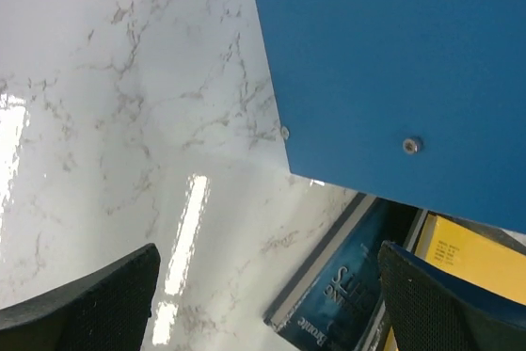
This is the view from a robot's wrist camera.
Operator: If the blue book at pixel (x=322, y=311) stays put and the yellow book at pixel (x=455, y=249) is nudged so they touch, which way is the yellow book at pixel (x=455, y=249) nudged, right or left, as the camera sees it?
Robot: Left
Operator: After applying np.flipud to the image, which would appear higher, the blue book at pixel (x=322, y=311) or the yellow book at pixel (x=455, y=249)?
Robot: The blue book
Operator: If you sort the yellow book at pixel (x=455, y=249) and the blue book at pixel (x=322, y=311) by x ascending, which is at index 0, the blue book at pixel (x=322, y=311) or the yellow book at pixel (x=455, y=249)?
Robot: The blue book
